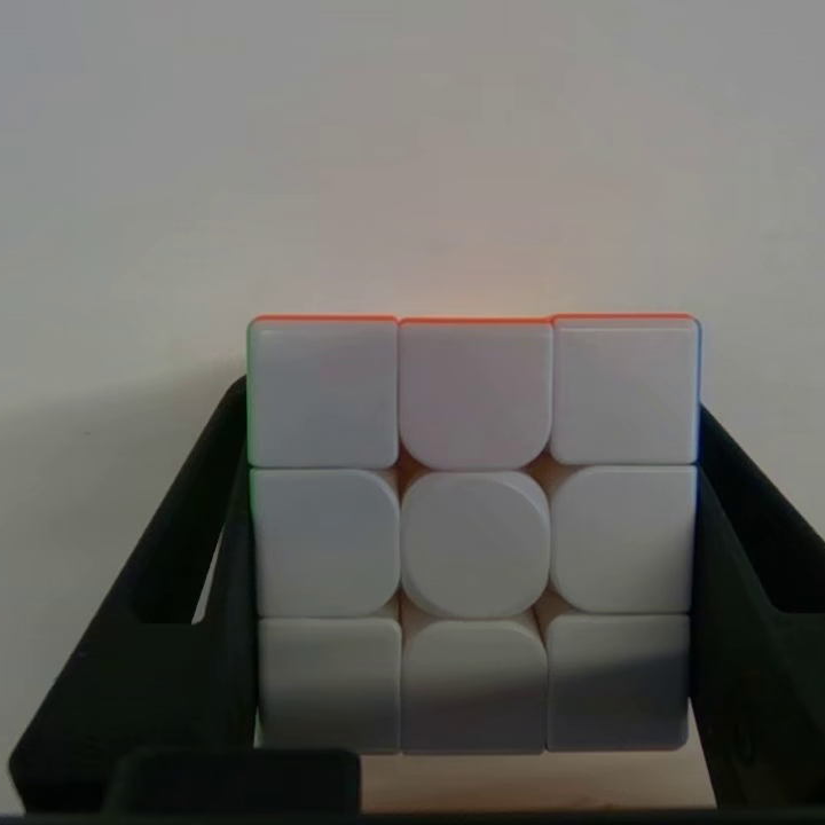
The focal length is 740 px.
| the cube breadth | 20mm |
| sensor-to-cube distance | 101mm |
